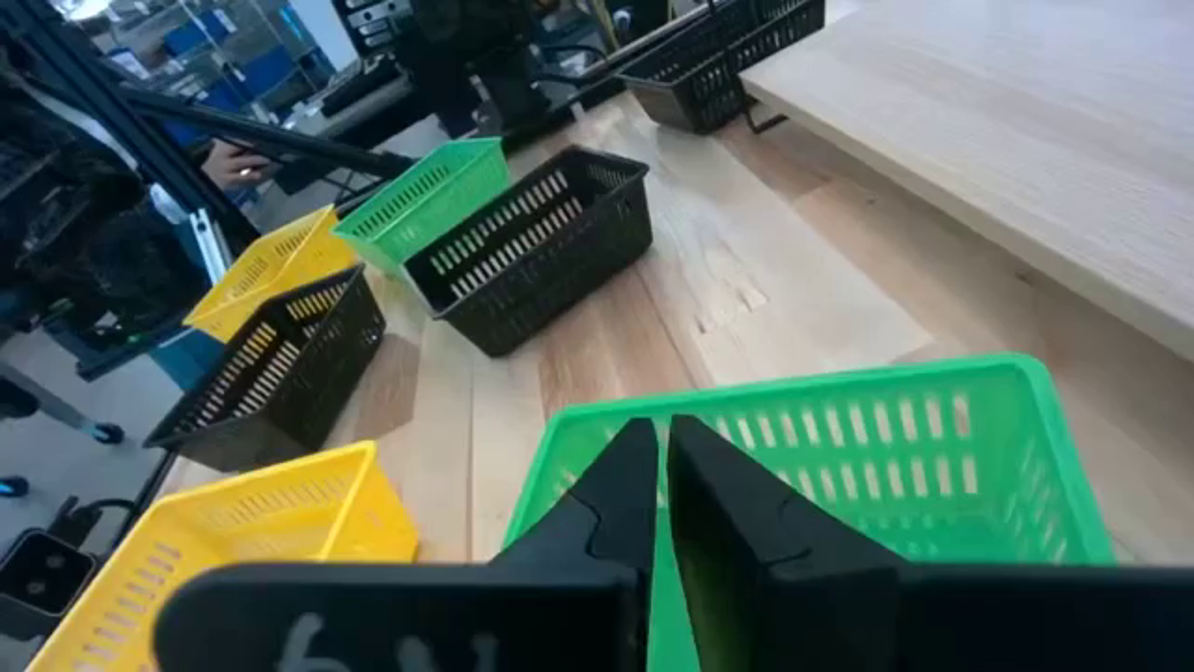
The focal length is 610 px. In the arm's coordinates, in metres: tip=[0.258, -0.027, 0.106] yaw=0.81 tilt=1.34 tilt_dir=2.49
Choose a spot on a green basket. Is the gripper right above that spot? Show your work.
Green basket: pixel (926, 448)
Spot straight below the gripper: below the image
Offset right in the image ~ 0.054 m
Offset up in the image ~ 0.046 m
Image right, in the arm's axes = (cos(yaw), sin(yaw)) = (cos(0.81), sin(0.81)) = (0.689, 0.724)
Image up, in the arm's axes = (-sin(yaw), cos(yaw)) = (-0.724, 0.689)
Move = offset right * image right + offset up * image up = 0.054 * (0.689, 0.724) + 0.046 * (-0.724, 0.689) = (0.004, 0.071) m
New position = tip + move = (0.258, -0.027) + (0.004, 0.071) = (0.262, 0.044) m
Distance to move = sqrt(0.004**2 + 0.071**2) = 0.071 m
Lined up (within 0.02 m)? 0.071 >= 0.02, so no
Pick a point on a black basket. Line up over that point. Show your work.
Black basket: pixel (556, 234)
Spot straight below the gripper: below the image
Offset right in the image ~ -0.067 m
Offset up in the image ~ 0.244 m
Image right, in the arm's axes = (cos(yaw), sin(yaw)) = (cos(0.81), sin(0.81)) = (0.689, 0.724)
Image up, in the arm's axes = (-sin(yaw), cos(yaw)) = (-0.724, 0.689)
Move = offset right * image right + offset up * image up = -0.067 * (0.689, 0.724) + 0.244 * (-0.724, 0.689) = (-0.223, 0.120) m
New position = tip + move = (0.258, -0.027) + (-0.223, 0.120) = (0.035, 0.093) m
Distance to move = sqrt((-0.223)**2 + 0.120**2) = 0.253 m
Lined up before the move (within 0.02 m)? 0.253 >= 0.02, so no
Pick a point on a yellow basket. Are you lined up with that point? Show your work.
Yellow basket: pixel (308, 510)
Spot straight below the gripper: below the image
Offset right in the image ~ -0.208 m
Offset up in the image ~ 0.113 m
Image right, in the arm's axes = (cos(yaw), sin(yaw)) = (cos(0.81), sin(0.81)) = (0.689, 0.724)
Image up, in the arm's axes = (-sin(yaw), cos(yaw)) = (-0.724, 0.689)
Move = offset right * image right + offset up * image up = -0.208 * (0.689, 0.724) + 0.113 * (-0.724, 0.689) = (-0.225, -0.073) m
New position = tip + move = (0.258, -0.027) + (-0.225, -0.073) = (0.033, -0.100) m
Distance to move = sqrt((-0.225)**2 + (-0.073)**2) = 0.237 m
Lined up (within 0.02 m)? 0.237 >= 0.02, so no
